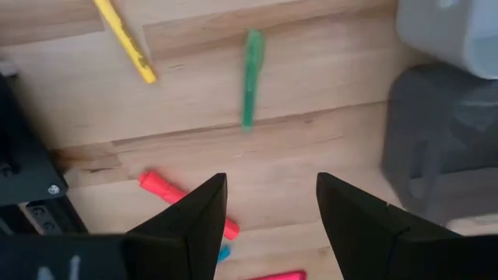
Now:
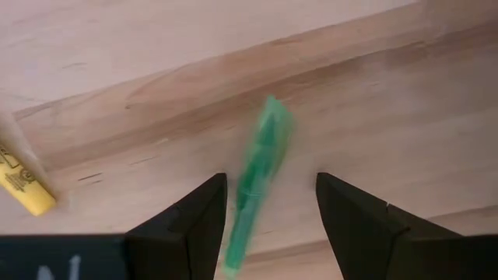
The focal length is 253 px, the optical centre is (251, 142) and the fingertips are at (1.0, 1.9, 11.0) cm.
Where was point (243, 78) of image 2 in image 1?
[266, 19]
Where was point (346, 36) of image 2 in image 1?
[315, 5]
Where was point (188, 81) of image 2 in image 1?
[239, 17]
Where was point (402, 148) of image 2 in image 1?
[337, 65]
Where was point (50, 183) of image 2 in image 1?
[154, 67]
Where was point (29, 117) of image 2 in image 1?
[151, 29]
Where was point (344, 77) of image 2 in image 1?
[311, 25]
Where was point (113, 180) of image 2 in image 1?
[188, 69]
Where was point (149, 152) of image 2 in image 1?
[210, 54]
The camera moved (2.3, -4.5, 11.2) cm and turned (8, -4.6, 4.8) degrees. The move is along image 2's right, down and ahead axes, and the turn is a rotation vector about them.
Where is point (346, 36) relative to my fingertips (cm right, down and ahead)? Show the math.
In image 1: (315, 5)
Lens distortion: small
Corrected for the turn = (315, 5) rotated by (-8, 4.6, -4.8) degrees = (322, 40)
Disparity in x = 322 - 346 = -24 px
Pixels from centre = 322 - 251 = 71 px
Depth = (focal length * move right - pixels from centre * move ahead) / disparity = (253 * 2.3 - 71 * 11.2) / (-24) = (581.9 - 795.2) / (-24) = -213.3 / (-24) = 8.9 cm
Right of the camera = (x - centre x) * depth / focal length = (346 - 251) * 8.9 / 253 = 3.3 cm
Down from the camera = (y - centre y) * depth / focal length = (36 - 142) * 8.9 / 253 = -3.7 cm
From the fingertips = (right, down, depth) - fingertips = (3.3, -3.7, 8.9) - (1.0, 1.9, 11.0) = (2.3, -5.6, -2.1) cm
Would the fingertips close on that exact spot? no
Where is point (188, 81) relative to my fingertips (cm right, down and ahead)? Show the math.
In image 1: (239, 17)
Lens distortion: small
Corrected for the turn = (239, 17) rotated by (-8, 4.6, -4.8) degrees = (251, 59)
Disparity in x = 251 - 188 = 63 px
Pixels from centre = 251 - 251 = 0 px
Depth = (focal length * move right - pixels from centre * move ahead) / disparity = (253 * 2.3 - 0 * 11.2) / 63 = (581.9 - 0) / 63 = 581.9 / 63 = 9.2 cm
Right of the camera = (x - centre x) * depth / focal length = (188 - 251) * 9.2 / 253 = -2.3 cm
Down from the camera = (y - centre y) * depth / focal length = (81 - 142) * 9.2 / 253 = -2.2 cm
From the fingertips = (right, down, depth) - fingertips = (-2.3, -2.2, 9.2) - (1.0, 1.9, 11.0) = (-3.3, -4.1, -1.8) cm
Would the fingertips close on that exact spot? no
